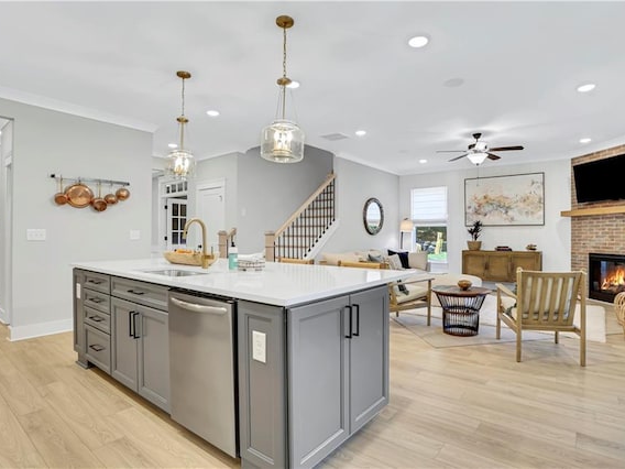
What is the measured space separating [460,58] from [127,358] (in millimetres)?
3667

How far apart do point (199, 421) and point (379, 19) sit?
9.51 feet

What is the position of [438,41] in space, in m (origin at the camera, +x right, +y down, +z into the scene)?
(1.03, -1.58, 2.93)

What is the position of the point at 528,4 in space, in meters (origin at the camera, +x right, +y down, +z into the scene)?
(1.49, -1.58, 2.44)

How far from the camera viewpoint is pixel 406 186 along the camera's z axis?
30.1 ft

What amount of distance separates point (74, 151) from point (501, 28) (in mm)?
4849

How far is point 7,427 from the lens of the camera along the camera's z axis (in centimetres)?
234

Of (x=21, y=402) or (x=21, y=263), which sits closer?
(x=21, y=402)

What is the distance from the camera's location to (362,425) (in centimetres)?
210

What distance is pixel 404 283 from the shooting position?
4782 millimetres

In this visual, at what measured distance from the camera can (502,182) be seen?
773 cm

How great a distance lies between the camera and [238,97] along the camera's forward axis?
423cm

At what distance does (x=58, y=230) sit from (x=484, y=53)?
5.05 metres

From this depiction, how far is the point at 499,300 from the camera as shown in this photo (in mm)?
3969

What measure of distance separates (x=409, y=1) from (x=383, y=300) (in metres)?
2.02

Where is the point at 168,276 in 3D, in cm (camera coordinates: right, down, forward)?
(-97, 29, 250)

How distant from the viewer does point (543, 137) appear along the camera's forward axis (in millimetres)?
5713

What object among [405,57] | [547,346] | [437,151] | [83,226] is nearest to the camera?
[405,57]

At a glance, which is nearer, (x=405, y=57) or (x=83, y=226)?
(x=405, y=57)

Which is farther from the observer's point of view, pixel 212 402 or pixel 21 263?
pixel 21 263

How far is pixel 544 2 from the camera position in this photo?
2416 millimetres

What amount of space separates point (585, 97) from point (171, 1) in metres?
4.39

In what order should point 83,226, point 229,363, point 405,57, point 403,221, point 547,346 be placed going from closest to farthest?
point 229,363
point 405,57
point 547,346
point 83,226
point 403,221
